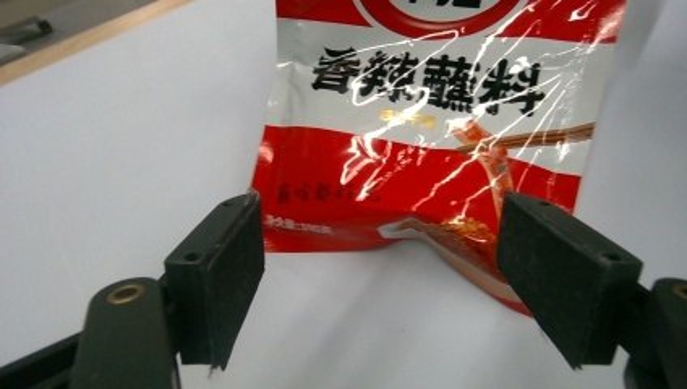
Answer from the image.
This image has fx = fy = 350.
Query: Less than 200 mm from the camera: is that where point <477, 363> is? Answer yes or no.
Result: yes
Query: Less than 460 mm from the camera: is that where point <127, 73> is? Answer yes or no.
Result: yes
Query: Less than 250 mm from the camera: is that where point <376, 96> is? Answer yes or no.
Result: yes
